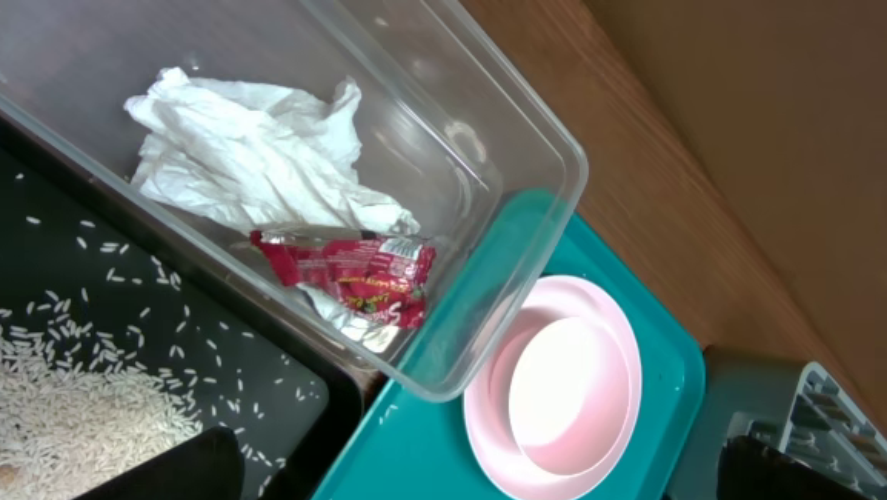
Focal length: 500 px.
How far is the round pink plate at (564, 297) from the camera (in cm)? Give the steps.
Actual size ≈ 18.5 cm
Edge pixels: (499, 490), (618, 308)
Size in the image = sqrt((618 - 499)^2 + (490 - 308)^2) = 217 px
Distance from the camera = focal length * actual size / size in the image = 500 * 18.5 / 217 = 42.6 cm
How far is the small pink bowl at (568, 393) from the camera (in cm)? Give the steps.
Actual size ≈ 13.1 cm
Edge pixels: (569, 317), (569, 474)
Size in the image = 474 - 317 = 157 px
Distance from the camera = focal length * actual size / size in the image = 500 * 13.1 / 157 = 41.7 cm
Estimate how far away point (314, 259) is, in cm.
28.0
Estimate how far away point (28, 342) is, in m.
0.252
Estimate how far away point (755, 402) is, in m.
0.476
